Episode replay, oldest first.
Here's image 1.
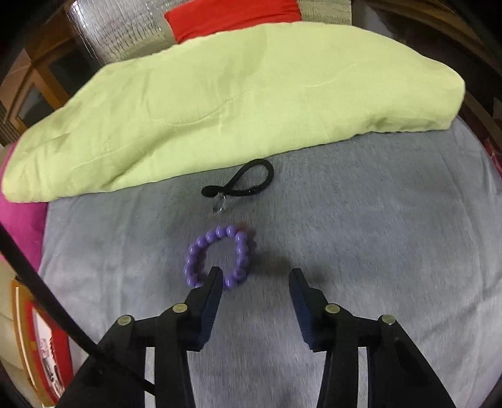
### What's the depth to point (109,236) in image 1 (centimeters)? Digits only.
19.3

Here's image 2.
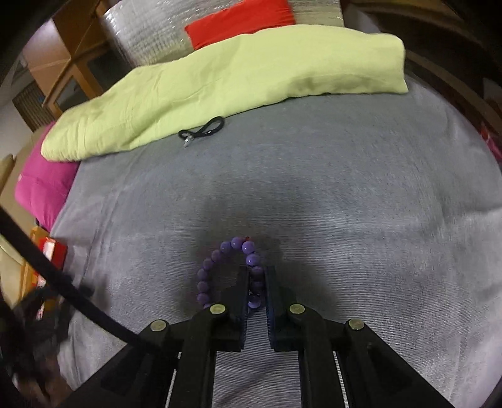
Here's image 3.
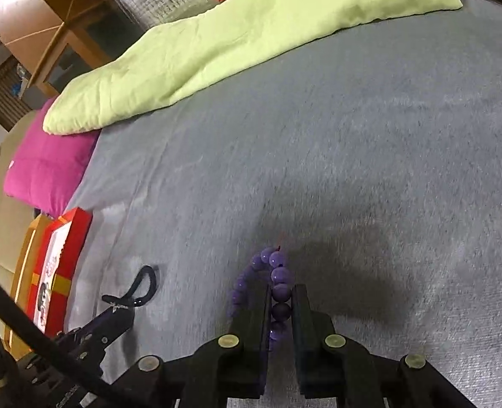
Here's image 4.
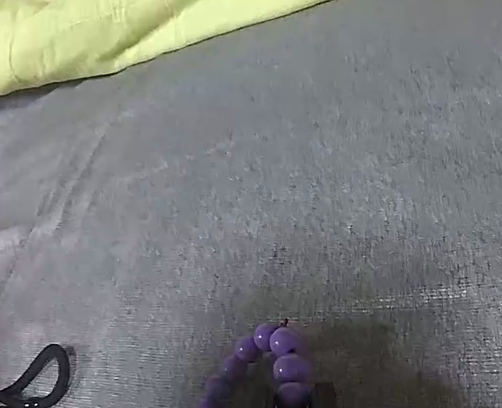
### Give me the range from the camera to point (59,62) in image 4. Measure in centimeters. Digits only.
44.7

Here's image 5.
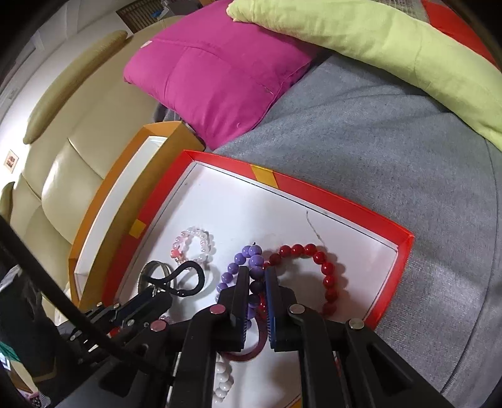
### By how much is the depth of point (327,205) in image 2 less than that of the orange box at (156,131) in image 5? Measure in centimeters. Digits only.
16.4

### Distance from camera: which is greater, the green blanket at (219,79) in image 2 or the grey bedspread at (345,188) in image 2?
green blanket

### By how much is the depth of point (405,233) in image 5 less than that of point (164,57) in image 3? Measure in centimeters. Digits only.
29.8

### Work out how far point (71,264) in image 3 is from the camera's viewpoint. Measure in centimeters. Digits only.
31.9

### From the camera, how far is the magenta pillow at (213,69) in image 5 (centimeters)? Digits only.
21.3

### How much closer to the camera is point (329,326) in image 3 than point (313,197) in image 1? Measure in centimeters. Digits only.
8.1

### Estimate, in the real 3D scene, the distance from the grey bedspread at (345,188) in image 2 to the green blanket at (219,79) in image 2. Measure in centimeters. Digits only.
25.6

